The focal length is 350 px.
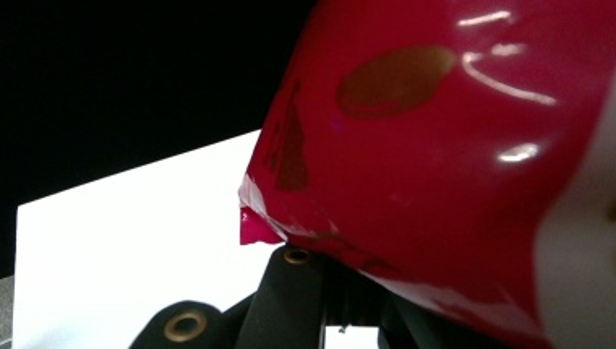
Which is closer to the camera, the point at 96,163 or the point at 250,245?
the point at 250,245

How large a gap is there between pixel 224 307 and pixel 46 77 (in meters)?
0.65

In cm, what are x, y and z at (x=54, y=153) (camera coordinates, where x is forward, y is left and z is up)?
(70.7, 52.1, 4.3)

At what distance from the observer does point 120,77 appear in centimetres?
67.5

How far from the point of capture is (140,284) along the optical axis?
0.24 m

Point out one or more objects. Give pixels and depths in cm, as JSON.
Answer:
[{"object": "glossy red bag", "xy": [444, 140], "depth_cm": 5.0}]

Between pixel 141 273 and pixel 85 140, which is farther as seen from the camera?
pixel 85 140

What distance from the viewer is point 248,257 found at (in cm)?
25.7

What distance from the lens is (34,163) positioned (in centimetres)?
70.4

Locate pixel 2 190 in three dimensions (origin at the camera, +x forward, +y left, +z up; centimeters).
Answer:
(71.9, 64.0, -3.4)

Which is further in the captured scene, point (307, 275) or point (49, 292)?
point (49, 292)

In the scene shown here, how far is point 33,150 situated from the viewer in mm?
692

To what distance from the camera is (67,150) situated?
28.03 inches

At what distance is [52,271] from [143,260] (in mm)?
69

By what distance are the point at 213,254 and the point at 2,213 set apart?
2.541 ft

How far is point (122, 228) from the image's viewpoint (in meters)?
0.30

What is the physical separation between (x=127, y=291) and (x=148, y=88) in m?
0.56

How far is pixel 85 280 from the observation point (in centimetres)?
25.0
